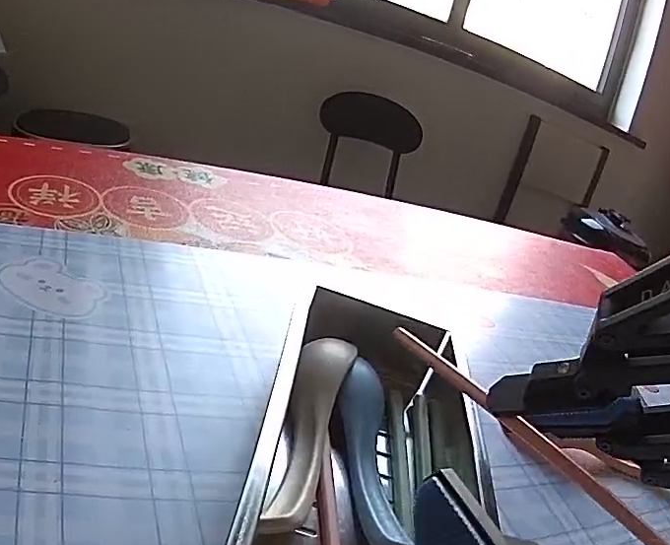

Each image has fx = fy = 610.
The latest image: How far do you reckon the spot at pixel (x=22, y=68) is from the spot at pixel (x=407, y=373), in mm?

1098 mm

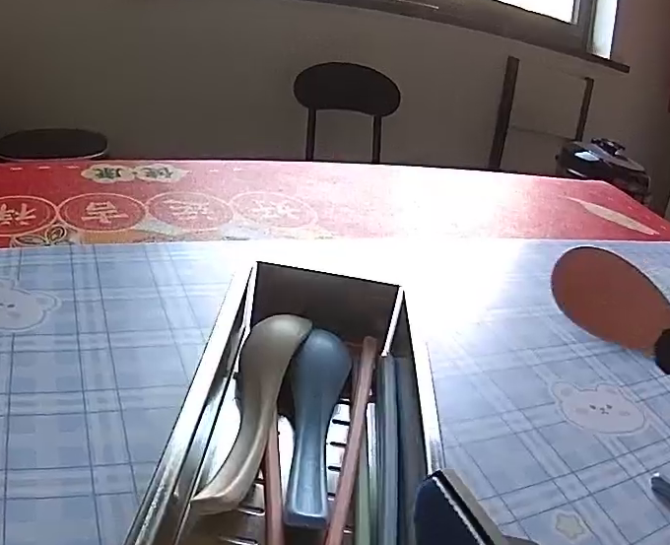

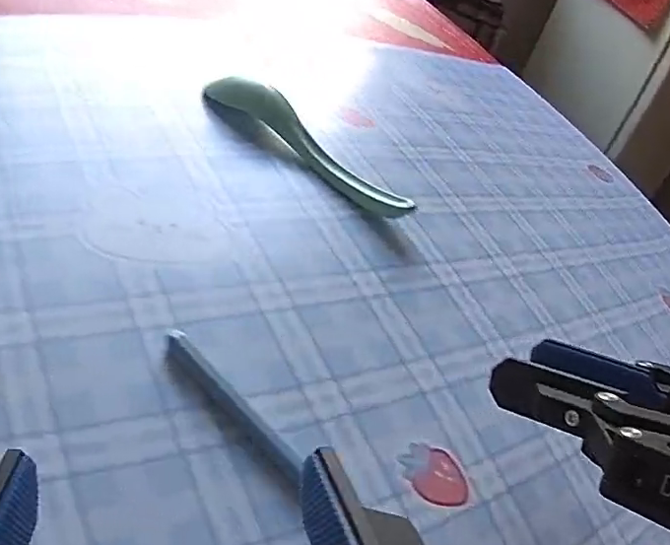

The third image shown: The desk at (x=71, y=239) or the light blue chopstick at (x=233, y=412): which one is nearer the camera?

The light blue chopstick

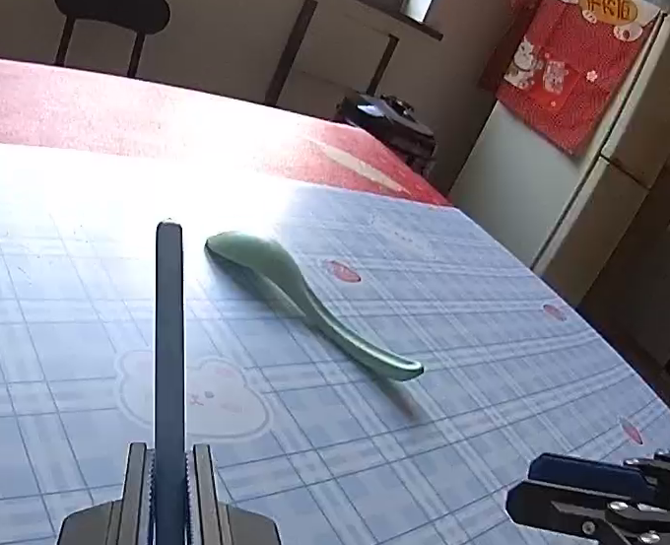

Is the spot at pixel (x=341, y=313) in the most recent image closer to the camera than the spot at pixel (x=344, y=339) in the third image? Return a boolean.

False

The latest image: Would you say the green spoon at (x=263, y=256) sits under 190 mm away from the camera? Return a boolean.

False

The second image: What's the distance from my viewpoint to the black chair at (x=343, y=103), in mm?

1341 mm

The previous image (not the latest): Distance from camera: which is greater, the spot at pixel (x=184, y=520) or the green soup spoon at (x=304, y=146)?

The green soup spoon at (x=304, y=146)

